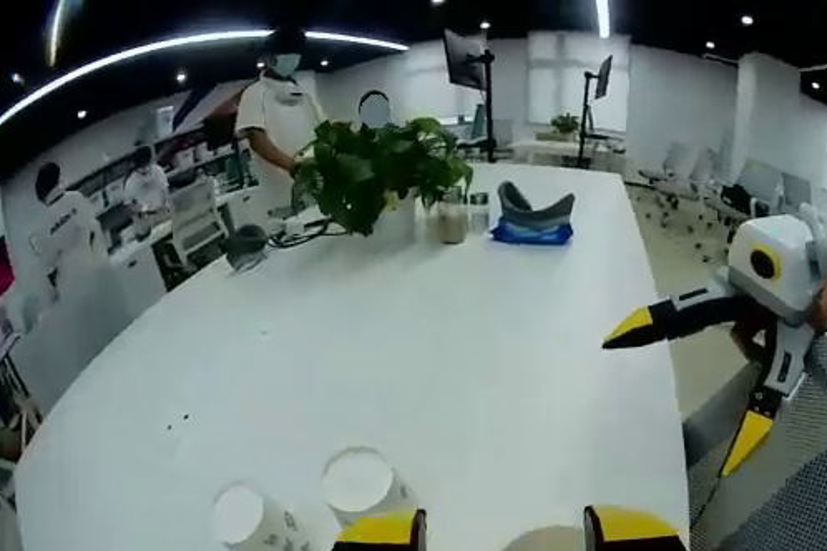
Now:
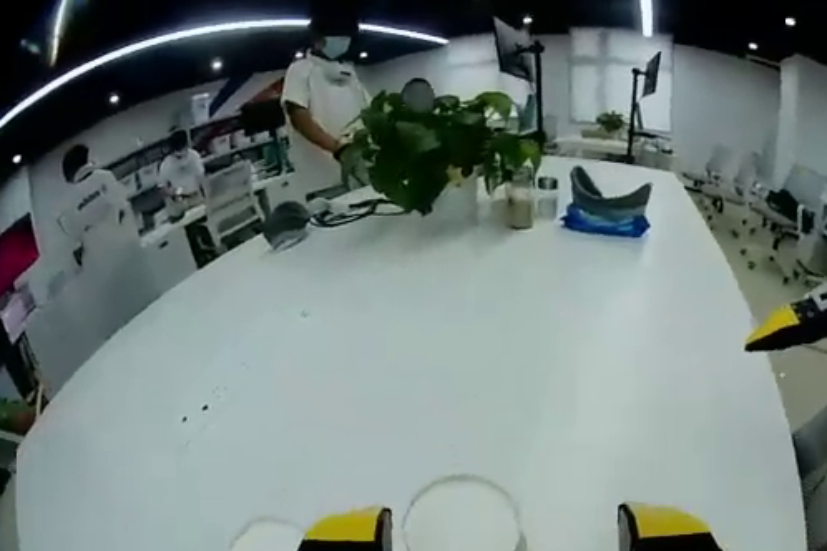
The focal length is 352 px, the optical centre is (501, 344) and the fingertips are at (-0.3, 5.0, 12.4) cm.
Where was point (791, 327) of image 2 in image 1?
[645, 327]
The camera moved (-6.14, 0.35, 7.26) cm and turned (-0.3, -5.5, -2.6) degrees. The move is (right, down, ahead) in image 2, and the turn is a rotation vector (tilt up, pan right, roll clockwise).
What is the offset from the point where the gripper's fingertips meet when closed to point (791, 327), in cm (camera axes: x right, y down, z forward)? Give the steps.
In image 1: (645, 327)
Lens distortion: too large to triangulate
Estimated depth ≈ 19.0 cm
Right of the camera ≈ 21.0 cm
Down from the camera ≈ -1.2 cm
From the fingertips = (right, down, depth) - fingertips = (21.0, -1.2, 19.0) - (-0.3, 5.0, 12.4) = (21.3, -6.2, 6.6) cm
Between the fingers? no
